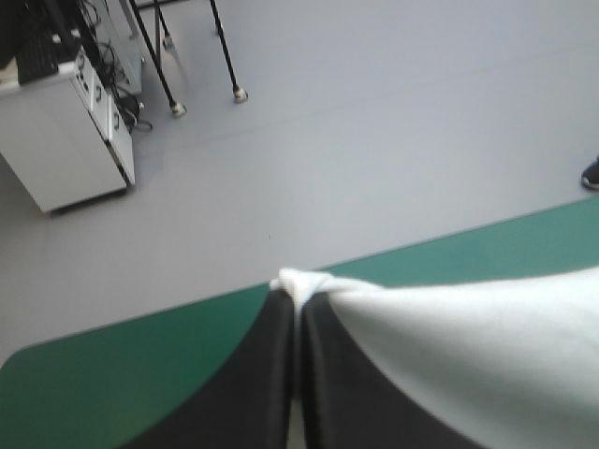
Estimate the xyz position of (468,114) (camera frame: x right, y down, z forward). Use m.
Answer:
(0.795, -0.401, 2.144)

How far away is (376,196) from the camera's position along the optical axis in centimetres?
186.2

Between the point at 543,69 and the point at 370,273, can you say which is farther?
the point at 543,69

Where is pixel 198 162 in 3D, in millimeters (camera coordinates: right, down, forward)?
(-491, -200, 2349)

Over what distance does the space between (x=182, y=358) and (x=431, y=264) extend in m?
0.35

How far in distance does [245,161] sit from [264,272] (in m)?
0.72

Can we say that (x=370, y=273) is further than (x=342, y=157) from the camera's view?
No

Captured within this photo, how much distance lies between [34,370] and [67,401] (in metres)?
0.08

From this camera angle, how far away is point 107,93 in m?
2.51

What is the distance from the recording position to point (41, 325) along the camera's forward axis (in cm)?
175.1

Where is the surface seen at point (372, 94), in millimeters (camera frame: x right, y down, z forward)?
(401, -567, 2438)

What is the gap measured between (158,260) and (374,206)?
2.954ft

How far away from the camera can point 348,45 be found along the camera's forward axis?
2895mm

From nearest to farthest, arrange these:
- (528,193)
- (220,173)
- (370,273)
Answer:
(370,273)
(528,193)
(220,173)

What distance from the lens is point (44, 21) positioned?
6.630ft

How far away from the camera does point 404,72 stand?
2.53 metres

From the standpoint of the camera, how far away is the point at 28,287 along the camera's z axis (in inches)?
75.33

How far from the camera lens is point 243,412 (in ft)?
0.22

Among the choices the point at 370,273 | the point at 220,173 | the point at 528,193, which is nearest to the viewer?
the point at 370,273

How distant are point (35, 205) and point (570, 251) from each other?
2.37 meters

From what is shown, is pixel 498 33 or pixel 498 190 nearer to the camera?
pixel 498 190

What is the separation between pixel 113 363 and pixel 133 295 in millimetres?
1258

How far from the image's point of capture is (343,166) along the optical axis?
6.703 feet
